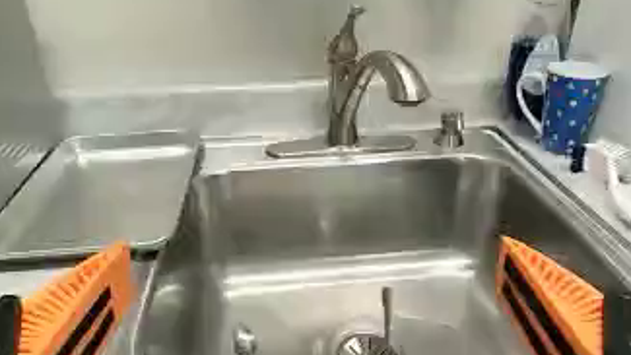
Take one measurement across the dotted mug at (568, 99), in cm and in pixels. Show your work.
Physical size: about 10.5 cm
Endpoints: (546, 76), (591, 124)
Size in pixels = sqrt((591 - 546)^2 + (124 - 76)^2) = 66 px
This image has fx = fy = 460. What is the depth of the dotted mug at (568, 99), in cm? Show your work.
Depth = focal length * physical size / size in pixels = 460 * 10.5 / 66 = 73.2 cm
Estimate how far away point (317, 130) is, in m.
0.875
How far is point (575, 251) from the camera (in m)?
0.601
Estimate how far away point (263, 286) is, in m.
0.791
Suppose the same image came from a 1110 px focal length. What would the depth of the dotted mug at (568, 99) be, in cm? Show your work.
Depth = focal length * physical size / size in pixels = 1110 * 10.5 / 66 = 176.6 cm
